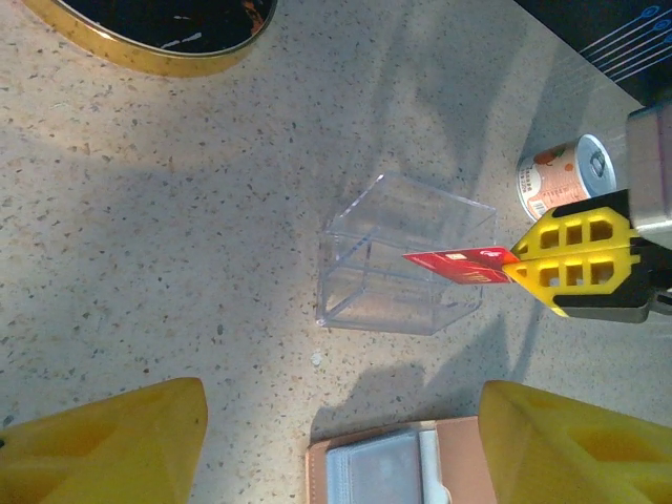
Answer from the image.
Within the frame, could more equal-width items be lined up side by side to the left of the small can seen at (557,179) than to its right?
Yes.
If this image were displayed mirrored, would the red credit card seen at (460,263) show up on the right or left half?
Left.
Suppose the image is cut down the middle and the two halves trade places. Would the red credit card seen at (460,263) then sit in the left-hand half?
Yes.
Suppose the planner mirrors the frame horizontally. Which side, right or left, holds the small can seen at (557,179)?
Left.
